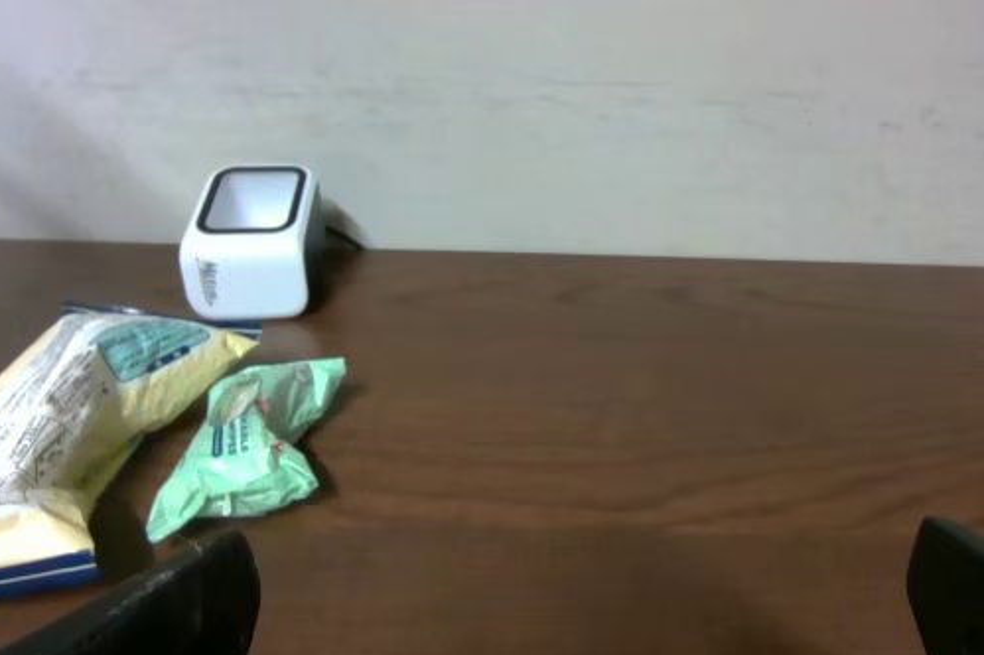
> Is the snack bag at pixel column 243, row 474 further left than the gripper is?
yes
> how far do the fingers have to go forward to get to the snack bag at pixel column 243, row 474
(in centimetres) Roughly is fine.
About 18 centimetres along the axis.
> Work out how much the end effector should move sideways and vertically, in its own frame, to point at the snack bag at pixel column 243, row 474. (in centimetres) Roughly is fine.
You'd move 16 centimetres to the left and 11 centimetres down.
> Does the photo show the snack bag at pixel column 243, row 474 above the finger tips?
Yes.
